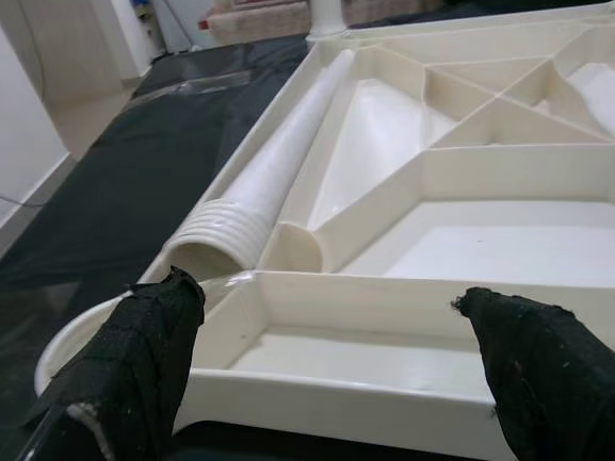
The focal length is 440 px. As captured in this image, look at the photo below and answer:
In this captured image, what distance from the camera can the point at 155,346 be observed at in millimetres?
74

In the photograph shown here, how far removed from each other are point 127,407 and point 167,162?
1.176ft

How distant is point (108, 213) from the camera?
13.30 inches

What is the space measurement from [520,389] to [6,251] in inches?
13.37

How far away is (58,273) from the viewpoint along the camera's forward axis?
0.28 meters

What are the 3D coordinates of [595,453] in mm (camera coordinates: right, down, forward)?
(41, 32, 60)

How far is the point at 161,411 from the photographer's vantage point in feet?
0.25

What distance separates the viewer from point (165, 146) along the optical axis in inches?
16.77

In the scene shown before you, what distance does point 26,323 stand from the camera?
0.24m

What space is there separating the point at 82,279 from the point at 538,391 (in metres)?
0.27

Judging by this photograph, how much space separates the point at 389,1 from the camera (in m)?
0.98

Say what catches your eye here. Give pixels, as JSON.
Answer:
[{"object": "loose ribbed-end leg", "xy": [276, 171]}, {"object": "empty round socket", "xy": [73, 342]}]

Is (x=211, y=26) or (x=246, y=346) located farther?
(x=211, y=26)

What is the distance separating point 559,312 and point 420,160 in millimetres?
168

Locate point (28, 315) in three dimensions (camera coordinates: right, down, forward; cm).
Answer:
(-16.0, 4.9, 24.8)

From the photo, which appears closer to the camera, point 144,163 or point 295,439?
point 295,439

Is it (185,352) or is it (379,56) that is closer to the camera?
(185,352)

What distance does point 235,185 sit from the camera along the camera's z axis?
22.7cm
